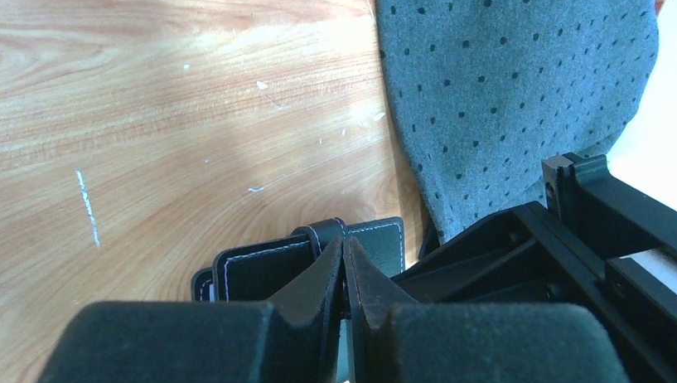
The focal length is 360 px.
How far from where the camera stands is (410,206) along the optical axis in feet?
0.72

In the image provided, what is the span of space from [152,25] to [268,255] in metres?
0.08

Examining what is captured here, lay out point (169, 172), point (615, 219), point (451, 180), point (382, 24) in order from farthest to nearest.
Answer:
point (451, 180)
point (382, 24)
point (169, 172)
point (615, 219)

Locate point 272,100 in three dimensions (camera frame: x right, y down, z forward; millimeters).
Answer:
(-26, -36, 142)

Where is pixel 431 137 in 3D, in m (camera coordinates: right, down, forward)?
(0.057, -0.033, 0.218)

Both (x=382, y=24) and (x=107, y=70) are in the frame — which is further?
(x=382, y=24)

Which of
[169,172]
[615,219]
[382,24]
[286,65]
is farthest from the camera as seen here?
[382,24]

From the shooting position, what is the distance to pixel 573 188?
11.4cm

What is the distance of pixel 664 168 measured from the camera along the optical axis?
595mm

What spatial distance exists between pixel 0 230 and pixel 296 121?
0.10 m

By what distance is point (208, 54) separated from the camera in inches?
4.80

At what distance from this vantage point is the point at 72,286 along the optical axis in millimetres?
104

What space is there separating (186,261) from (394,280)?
8.2cm

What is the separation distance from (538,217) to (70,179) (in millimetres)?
148

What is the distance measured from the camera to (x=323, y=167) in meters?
0.17

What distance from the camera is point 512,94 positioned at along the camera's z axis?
22.1 cm

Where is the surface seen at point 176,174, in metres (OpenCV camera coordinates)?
(-0.054, -0.006, 0.120)

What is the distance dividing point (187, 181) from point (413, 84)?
0.436ft

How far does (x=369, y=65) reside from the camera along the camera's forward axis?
0.18 meters

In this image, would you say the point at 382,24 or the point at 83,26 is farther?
the point at 382,24

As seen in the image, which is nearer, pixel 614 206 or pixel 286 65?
pixel 614 206

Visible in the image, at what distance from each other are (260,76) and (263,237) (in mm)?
63

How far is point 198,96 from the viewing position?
4.78 inches
